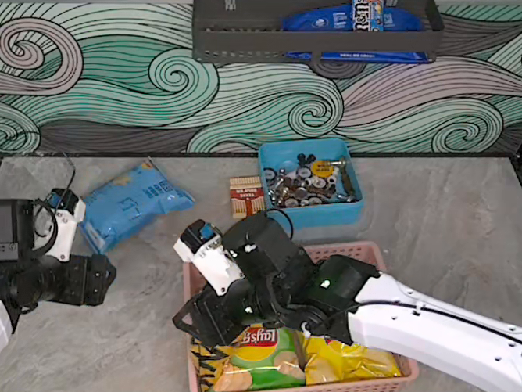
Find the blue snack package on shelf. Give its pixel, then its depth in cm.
(366, 12), 91.5 cm
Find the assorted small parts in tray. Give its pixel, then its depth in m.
(312, 183), 1.174 m
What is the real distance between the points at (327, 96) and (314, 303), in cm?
69.6
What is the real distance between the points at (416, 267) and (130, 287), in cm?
52.9
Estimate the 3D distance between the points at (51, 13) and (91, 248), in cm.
43.0
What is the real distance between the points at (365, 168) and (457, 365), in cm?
75.5
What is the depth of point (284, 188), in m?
1.154
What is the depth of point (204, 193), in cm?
120.6
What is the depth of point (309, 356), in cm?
87.3
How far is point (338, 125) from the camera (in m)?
1.225
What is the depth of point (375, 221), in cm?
114.1
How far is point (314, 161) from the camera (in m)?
1.226
